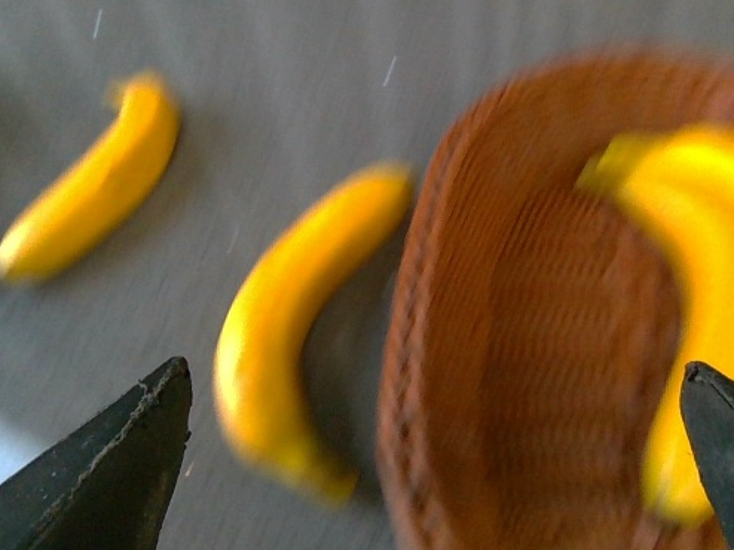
I'd like the distance from the camera to the wicker basket located at (534,335). Give it in centimeters. Roughly is fine. Just the number.
30
Find the left/right offset of the wicker basket located at (534,335) relative to the tips of the gripper. Give it in centimeters. Roughly is fine. Just the number. Positive means left.
-7
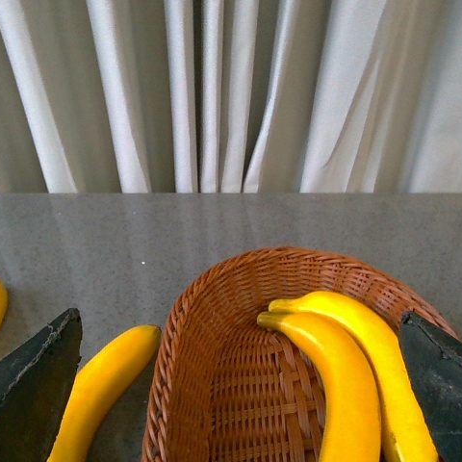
I'd like the distance from the camera to the wicker basket located at (238,395). Give it in centimeters. Roughly is fine. Just the number.
33
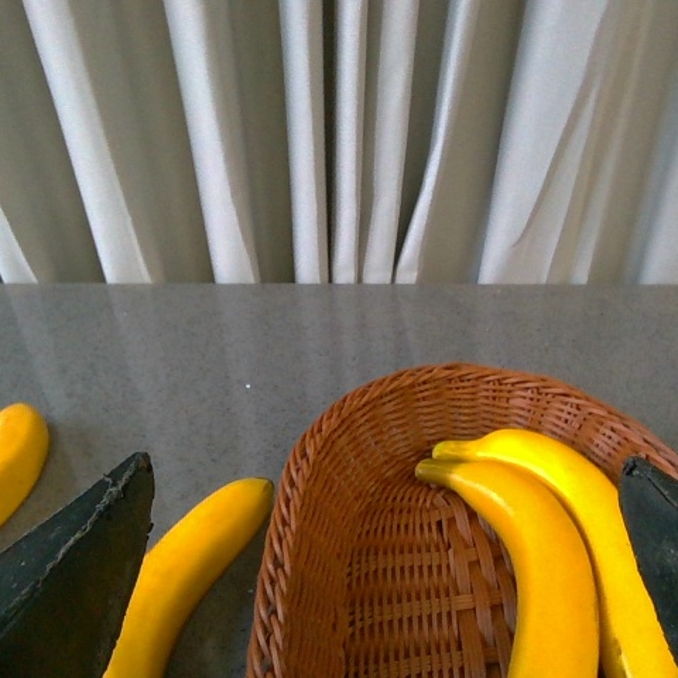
I'd like the distance from the camera to the wicker basket located at (386,579). Give it in centimeters. Roughly is fine. Just the number.
32
